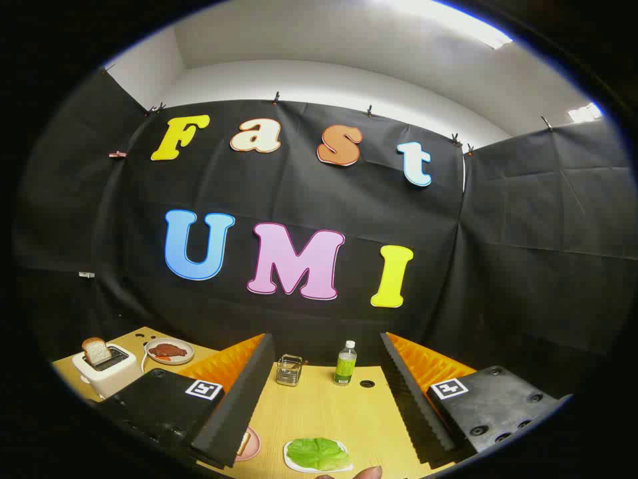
**Estimate how far from the lens the wooden table at pixel (325, 412) is.
[a] 23.3 centimeters
[b] 43.9 centimeters**
[b]

**Depth estimate for the small metal rack at pixel (289, 370), please.
[a] 28.1 centimeters
[b] 58.8 centimeters
[c] 123.1 centimeters
[d] 13.4 centimeters**
[b]

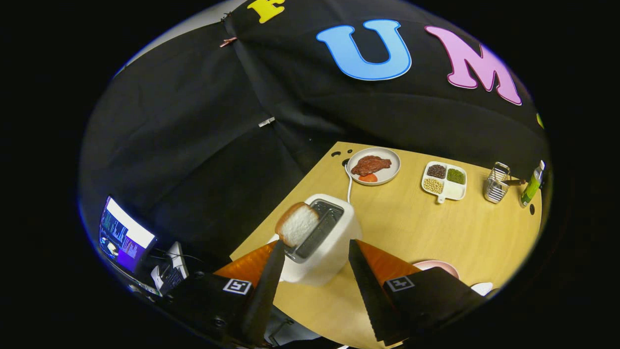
**Estimate how far from the lens the white box-shaped toaster at pixel (327, 243) is.
[a] 25.7 centimeters
[b] 43.2 centimeters**
[a]

**Depth estimate for point (264, 67), please.
[a] 30.9 centimeters
[b] 315.0 centimeters
[c] 67.0 centimeters
[d] 145.3 centimeters**
[c]

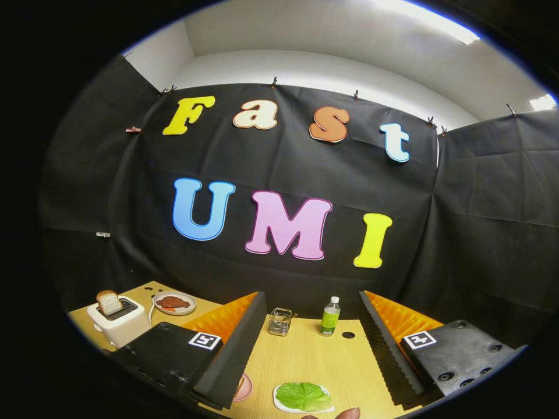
**Estimate how far from the lens point (171, 159) is.
[a] 135.4 centimeters
[b] 91.8 centimeters**
[b]

**Depth estimate for point (269, 111), please.
[a] 92.7 centimeters
[b] 177.9 centimeters
[c] 25.1 centimeters
[d] 48.3 centimeters**
[a]

